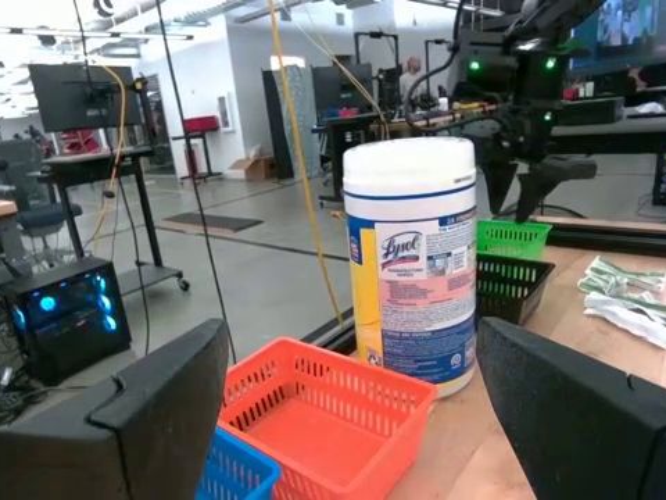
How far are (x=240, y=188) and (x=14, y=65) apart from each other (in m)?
2.60

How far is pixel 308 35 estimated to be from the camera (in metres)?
5.16

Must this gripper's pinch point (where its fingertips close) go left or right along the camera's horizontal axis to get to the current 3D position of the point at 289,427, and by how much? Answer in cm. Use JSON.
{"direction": "left", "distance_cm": 4.1}

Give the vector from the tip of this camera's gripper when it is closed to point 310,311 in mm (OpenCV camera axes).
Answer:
(-122, 291, 2156)

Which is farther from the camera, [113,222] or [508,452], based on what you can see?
[113,222]

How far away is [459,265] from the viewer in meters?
0.35

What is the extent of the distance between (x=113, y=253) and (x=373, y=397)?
328.2 centimetres

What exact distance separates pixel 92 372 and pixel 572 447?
7.265 feet

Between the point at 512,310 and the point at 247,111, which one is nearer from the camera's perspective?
the point at 512,310

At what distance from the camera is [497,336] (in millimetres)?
98

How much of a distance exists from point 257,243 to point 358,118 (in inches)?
61.11

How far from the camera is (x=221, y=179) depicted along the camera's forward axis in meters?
6.07

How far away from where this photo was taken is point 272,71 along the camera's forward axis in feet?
18.37

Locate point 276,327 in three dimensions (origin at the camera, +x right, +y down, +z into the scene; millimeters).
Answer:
(-272, 370, 2148)

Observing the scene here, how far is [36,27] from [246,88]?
2.29 m

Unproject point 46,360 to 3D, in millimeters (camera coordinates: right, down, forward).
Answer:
(-1231, 474, 1847)

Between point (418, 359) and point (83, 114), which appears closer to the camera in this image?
point (418, 359)

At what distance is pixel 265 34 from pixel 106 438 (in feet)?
20.84

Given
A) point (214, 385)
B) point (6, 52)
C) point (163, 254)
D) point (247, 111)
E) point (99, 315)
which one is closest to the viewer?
point (214, 385)

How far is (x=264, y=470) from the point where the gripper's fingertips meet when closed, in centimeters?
18.3

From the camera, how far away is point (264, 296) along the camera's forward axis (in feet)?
8.21

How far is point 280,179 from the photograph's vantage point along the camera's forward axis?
5.77 metres

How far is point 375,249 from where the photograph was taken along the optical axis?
0.35 m

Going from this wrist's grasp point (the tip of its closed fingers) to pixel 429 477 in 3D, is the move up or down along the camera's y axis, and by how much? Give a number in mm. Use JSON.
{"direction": "down", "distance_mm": 139}

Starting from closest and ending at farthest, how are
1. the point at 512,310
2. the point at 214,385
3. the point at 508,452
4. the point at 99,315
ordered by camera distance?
the point at 214,385, the point at 508,452, the point at 512,310, the point at 99,315

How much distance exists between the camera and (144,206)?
9.594ft

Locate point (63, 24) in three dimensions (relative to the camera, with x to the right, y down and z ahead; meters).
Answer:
(-2.797, -2.339, 4.489)
